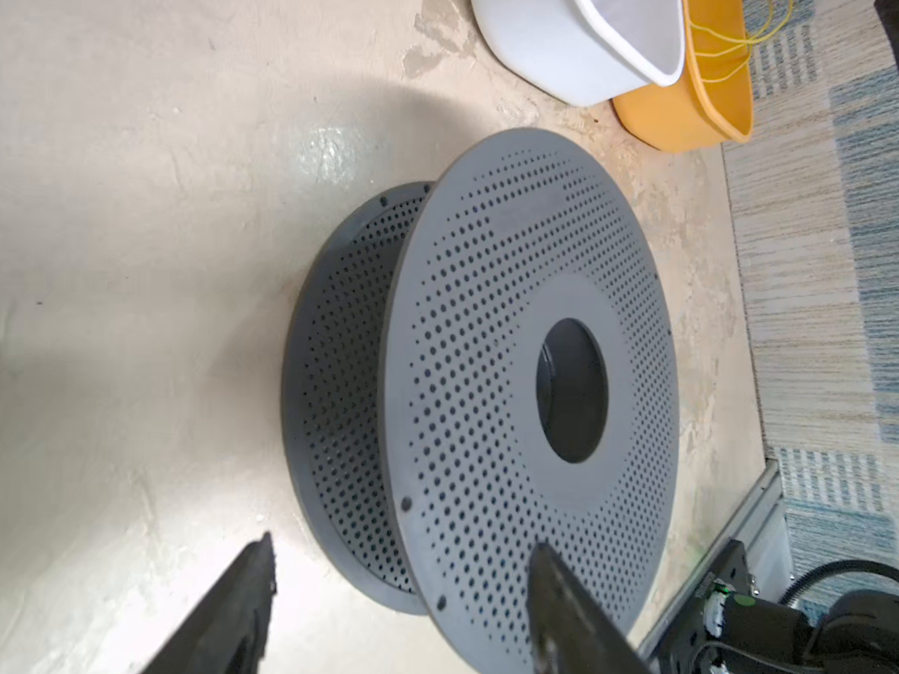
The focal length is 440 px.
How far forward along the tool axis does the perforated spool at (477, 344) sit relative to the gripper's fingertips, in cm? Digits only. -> 6.3
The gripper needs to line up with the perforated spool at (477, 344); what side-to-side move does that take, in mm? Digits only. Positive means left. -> -26
